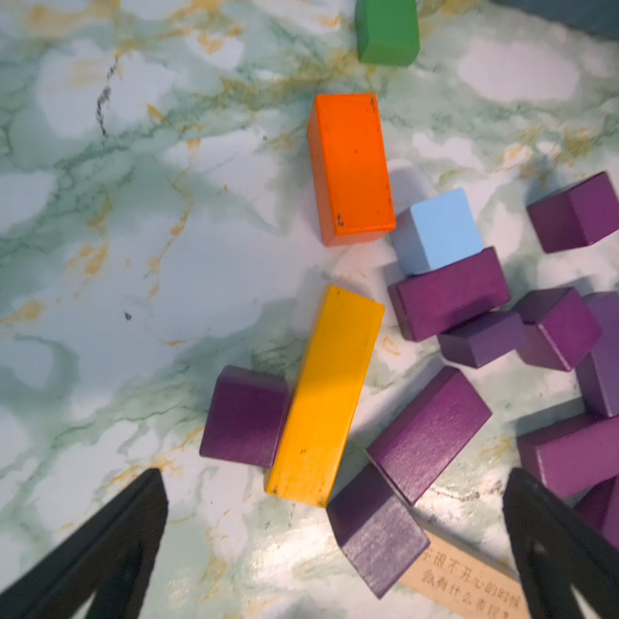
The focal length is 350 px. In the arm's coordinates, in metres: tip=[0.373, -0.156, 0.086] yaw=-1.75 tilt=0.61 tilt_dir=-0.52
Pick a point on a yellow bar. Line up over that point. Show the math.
Yellow bar: pixel (324, 396)
Going straight down, the gripper lands at: (296, 424)
Gap right in the picture ≈ 0.013 m
Gap up in the picture ≈ 0.012 m
Picture right, in the arm's axes = (cos(yaw), sin(yaw)) = (cos(-1.75), sin(-1.75)) = (-0.178, -0.984)
Picture up, in the arm's axes = (-sin(yaw), cos(yaw)) = (0.984, -0.178)
Move = gap right × picture right + gap up × picture up = 0.013 × (-0.178, -0.984) + 0.012 × (0.984, -0.178) = (0.009, -0.015) m
Target = tip + move = (0.373, -0.156) + (0.009, -0.015) = (0.382, -0.171) m
Length of the move = √(0.009² + (-0.015)²) = 0.017 m
Already lined up (within 0.02 m)? 0.017 < 0.02, so yes
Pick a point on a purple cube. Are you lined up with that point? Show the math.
Purple cube: pixel (244, 415)
Going straight down, the gripper lands at: (296, 424)
Gap right in the picture ≈ -0.023 m
Gap up in the picture ≈ 0.008 m
Picture right, in the arm's axes = (cos(yaw), sin(yaw)) = (cos(-1.75), sin(-1.75)) = (-0.178, -0.984)
Picture up, in the arm's axes = (-sin(yaw), cos(yaw)) = (0.984, -0.178)
Move = gap right × picture right + gap up × picture up = -0.023 × (-0.178, -0.984) + 0.008 × (0.984, -0.178) = (0.012, 0.021) m
Target = tip + move = (0.373, -0.156) + (0.012, 0.021) = (0.385, -0.135) m
Length of the move = √(0.012² + 0.021²) = 0.024 m
Lined up (within 0.02 m)? 0.024 ≥ 0.02, so no
